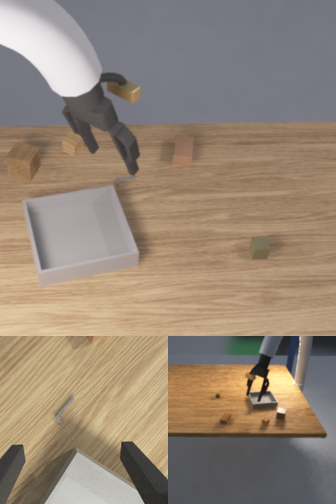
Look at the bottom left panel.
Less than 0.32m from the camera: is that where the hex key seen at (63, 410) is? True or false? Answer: True.
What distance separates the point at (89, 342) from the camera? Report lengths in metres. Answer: 0.206m.
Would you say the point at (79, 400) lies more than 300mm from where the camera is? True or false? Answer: False.
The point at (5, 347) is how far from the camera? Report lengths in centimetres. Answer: 19.0cm.
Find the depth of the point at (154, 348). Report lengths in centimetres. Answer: 21.9cm.
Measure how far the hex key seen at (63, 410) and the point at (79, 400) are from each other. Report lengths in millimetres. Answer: 28mm.
